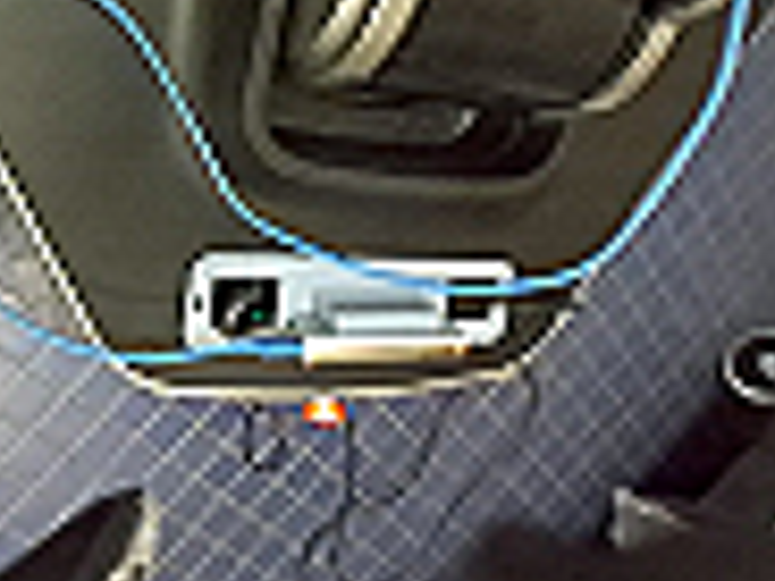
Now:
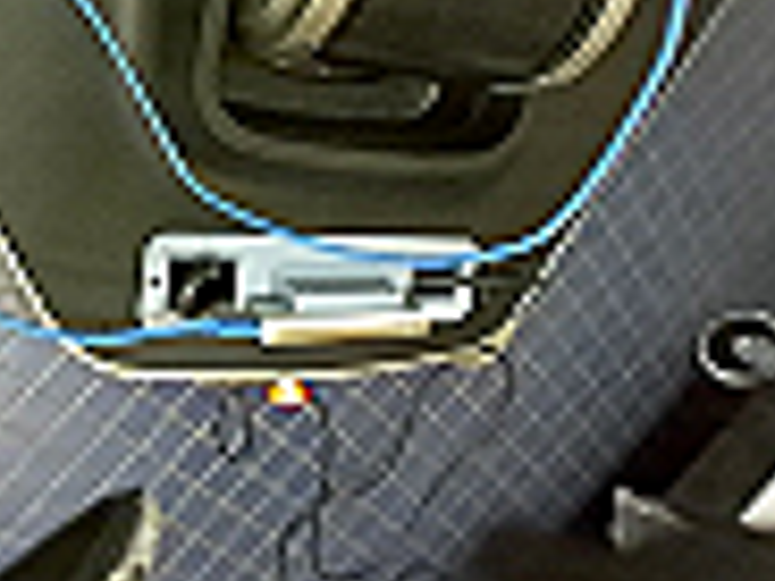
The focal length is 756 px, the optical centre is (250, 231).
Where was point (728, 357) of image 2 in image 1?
[753, 374]
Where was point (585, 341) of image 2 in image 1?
[610, 357]
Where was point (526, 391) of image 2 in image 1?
[551, 407]
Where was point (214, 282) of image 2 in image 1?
[257, 303]
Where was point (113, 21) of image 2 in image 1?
[165, 49]
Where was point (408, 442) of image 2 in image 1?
[433, 456]
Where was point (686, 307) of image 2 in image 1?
[712, 324]
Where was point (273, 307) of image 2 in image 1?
[314, 326]
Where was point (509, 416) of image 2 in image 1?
[534, 432]
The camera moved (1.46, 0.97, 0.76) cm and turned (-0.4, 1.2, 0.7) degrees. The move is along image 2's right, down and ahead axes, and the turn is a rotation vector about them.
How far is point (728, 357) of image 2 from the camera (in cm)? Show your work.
In image 1: (753, 374)
Lens distortion: small
Corrected for the turn = (753, 374) rotated by (0.4, -1.2, -0.7) degrees = (731, 361)
Shift in y = 361 - 357 = 4 px, too small to triangulate
Depth by eye ≈ 122.1 cm
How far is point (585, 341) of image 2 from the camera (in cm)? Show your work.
In image 1: (610, 357)
Lens distortion: small
Corrected for the turn = (610, 357) rotated by (0.4, -1.2, -0.7) degrees = (592, 346)
Shift in x = 592 - 585 = 7 px, too small to triangulate
Depth by eye ≈ 112.4 cm
